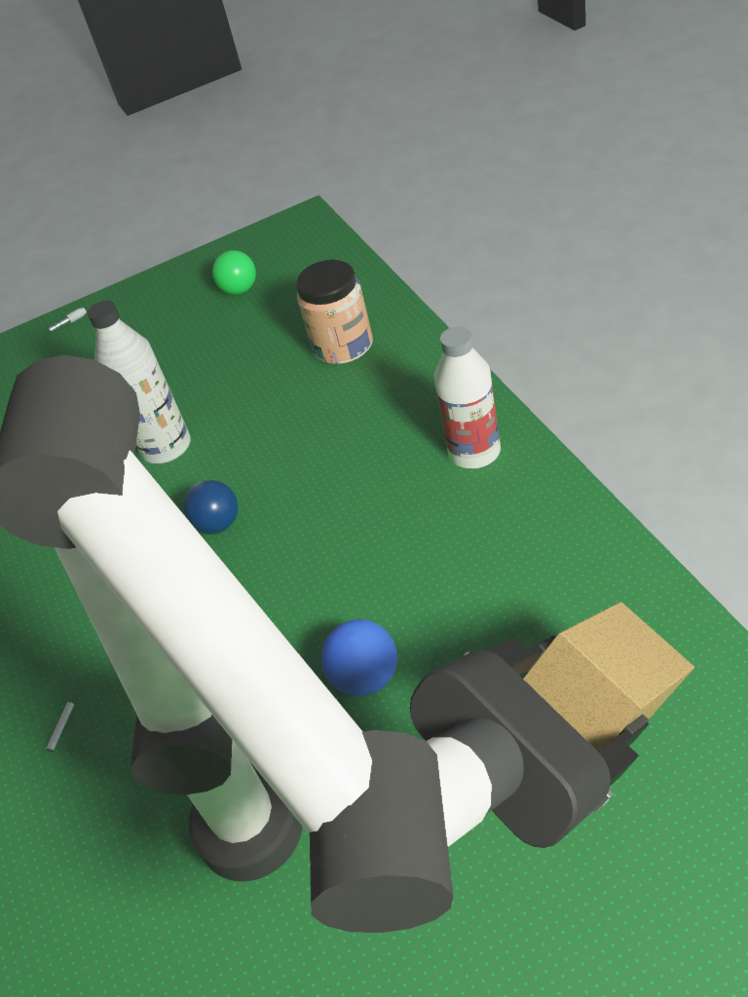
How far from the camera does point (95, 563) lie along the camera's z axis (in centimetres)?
50.5

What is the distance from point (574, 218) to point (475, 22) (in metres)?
1.190

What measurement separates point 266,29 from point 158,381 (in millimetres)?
2872

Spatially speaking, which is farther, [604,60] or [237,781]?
[604,60]

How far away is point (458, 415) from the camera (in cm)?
102.3

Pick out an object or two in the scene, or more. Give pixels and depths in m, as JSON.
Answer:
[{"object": "jar", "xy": [334, 312], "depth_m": 1.169}]

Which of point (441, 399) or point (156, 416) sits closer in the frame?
point (441, 399)

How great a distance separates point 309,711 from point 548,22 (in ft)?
10.431

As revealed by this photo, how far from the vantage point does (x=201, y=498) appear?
1045 millimetres

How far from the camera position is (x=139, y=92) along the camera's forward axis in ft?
10.726

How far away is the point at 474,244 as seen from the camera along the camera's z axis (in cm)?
247.0

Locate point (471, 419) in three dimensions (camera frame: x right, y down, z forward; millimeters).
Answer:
(98, -79, 1025)

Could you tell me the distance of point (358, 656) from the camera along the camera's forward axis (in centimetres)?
87.1

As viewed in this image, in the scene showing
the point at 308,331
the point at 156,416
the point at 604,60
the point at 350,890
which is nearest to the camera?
the point at 350,890

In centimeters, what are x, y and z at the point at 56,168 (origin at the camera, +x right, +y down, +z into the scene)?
(-97.1, -101.0, 314.6)

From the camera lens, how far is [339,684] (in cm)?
88.3

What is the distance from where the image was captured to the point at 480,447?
1.056m

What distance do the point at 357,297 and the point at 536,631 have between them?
0.464 metres
